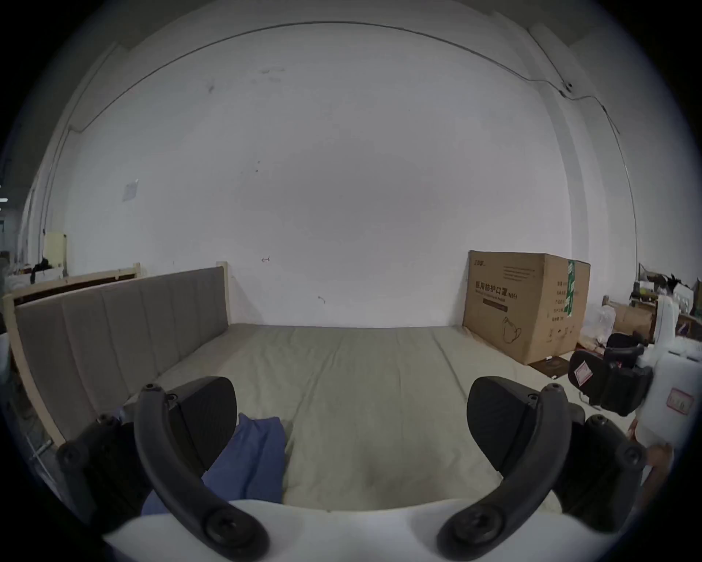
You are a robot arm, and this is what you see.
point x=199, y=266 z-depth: 1091 millimeters
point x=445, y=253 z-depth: 1179 millimeters
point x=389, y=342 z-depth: 980 millimeters
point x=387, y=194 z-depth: 1111 millimeters
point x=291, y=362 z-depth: 752 millimeters
